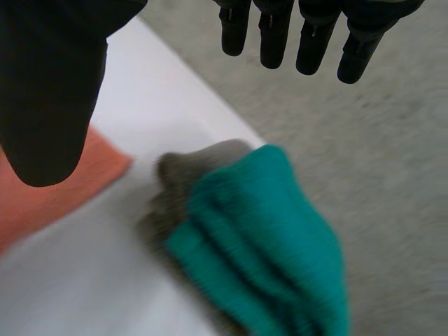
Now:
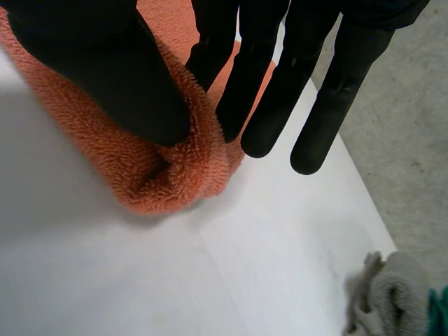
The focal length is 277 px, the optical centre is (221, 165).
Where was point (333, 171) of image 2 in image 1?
[153, 89]
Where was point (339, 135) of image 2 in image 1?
[178, 58]
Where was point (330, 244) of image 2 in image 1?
[126, 154]
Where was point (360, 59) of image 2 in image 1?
moved
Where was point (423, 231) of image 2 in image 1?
[282, 120]
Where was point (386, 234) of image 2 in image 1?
[253, 135]
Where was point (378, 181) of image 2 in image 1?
[229, 90]
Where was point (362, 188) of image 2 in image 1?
[214, 101]
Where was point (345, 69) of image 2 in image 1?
moved
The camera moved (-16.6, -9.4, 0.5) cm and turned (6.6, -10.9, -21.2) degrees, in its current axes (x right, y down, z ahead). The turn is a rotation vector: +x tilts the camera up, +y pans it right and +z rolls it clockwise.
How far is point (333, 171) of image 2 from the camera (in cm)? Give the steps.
Same point in image 1: (153, 89)
Lens distortion: small
With the camera's turn undone = (153, 89) rotated by (-6.6, 10.9, 21.2) degrees = (232, 114)
Parallax in x = 232 - 333 = -101 px
Pixels from centre = 232 - 221 = 11 px
Depth = (focal length · move right - pixels from centre · move ahead) / parallax = (277 · (-16.6) - 11 · 0.5) / (-101) = (-4598.2 - 5.5) / (-101) = -4603.7 / (-101) = 45.6 cm
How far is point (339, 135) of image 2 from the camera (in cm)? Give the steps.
Same point in image 1: (178, 58)
Lens distortion: small
With the camera's turn undone = (178, 58) rotated by (-6.6, 10.9, 21.2) degrees = (265, 94)
Parallax in x = 265 - 339 = -74 px
Pixels from centre = 265 - 221 = 44 px
Depth = (focal length · move right - pixels from centre · move ahead) / parallax = (277 · (-16.6) - 44 · 0.5) / (-74) = (-4598.2 - 22) / (-74) = -4620.2 / (-74) = 62.4 cm
